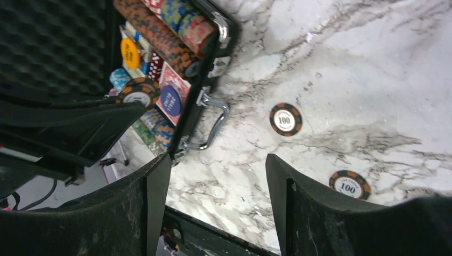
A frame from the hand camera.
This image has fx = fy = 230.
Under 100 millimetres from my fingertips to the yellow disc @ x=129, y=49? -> no
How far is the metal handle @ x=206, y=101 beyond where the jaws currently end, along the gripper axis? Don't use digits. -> one hundred forty millimetres
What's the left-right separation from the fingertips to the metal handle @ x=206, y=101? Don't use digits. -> left by twenty-one millimetres
